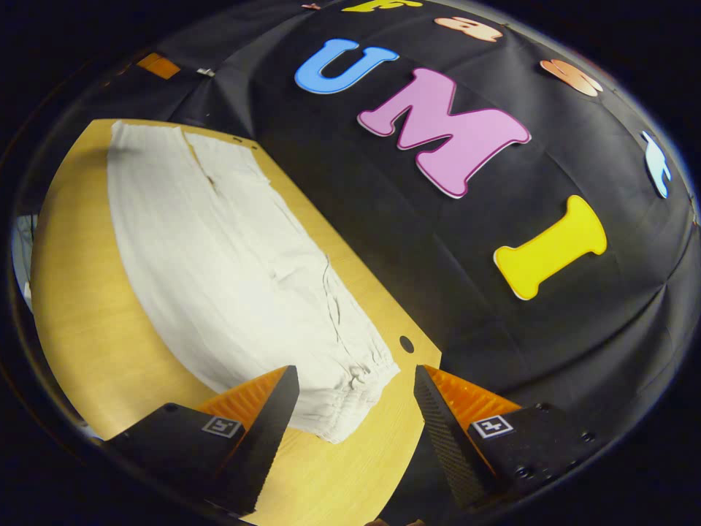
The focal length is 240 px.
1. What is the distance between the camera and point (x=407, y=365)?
47.1 centimetres
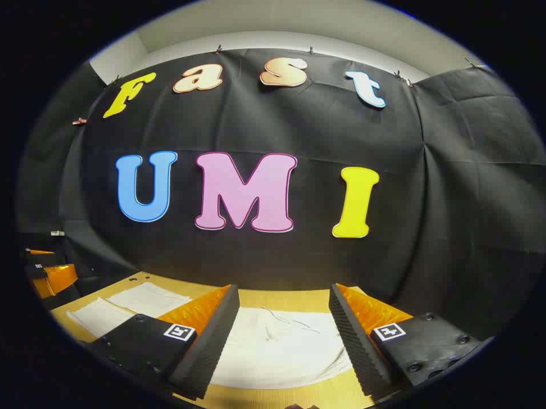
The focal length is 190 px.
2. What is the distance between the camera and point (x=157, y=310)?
40.2 centimetres
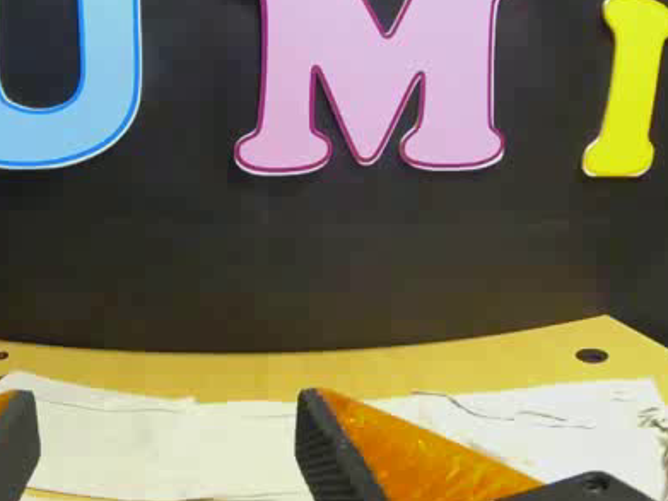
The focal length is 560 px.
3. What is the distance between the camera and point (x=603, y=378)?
73.6 centimetres
